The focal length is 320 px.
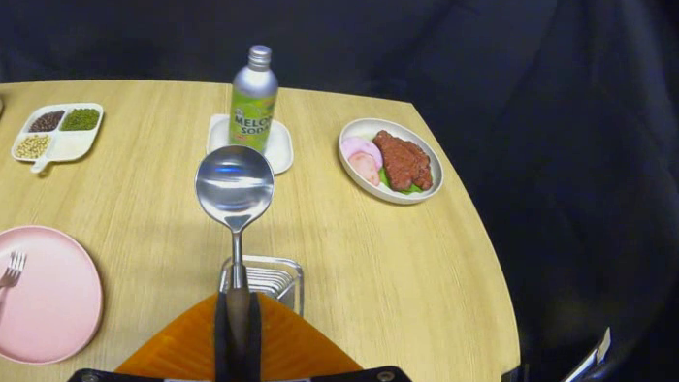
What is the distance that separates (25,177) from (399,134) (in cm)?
66.5

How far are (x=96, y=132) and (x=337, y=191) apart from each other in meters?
0.423

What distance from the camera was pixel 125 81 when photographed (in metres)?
0.530

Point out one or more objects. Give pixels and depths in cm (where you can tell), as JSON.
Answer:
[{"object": "wire cutlery holder", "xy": [271, 277]}, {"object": "green soda bottle", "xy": [252, 101], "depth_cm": 37.5}, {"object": "pink plate", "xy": [46, 309], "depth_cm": 21.7}, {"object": "spoon", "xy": [235, 188]}]

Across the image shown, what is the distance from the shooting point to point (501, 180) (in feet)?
2.831

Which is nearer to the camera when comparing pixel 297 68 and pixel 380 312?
pixel 380 312

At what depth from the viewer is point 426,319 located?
0.381 meters

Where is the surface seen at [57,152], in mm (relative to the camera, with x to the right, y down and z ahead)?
(-427, -62, 345)

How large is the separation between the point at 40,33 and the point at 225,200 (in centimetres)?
80.9

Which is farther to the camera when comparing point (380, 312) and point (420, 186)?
point (420, 186)

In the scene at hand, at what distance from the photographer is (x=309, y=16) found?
57.0cm

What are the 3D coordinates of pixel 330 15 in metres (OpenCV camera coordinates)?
(0.008, -0.414, 0.573)

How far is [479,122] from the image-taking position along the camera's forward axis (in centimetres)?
86.1

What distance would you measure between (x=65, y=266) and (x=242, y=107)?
325mm

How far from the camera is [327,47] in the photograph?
64.3cm

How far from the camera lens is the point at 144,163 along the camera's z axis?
16.18 inches

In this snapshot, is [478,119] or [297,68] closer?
[297,68]

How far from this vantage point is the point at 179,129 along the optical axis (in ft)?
1.579
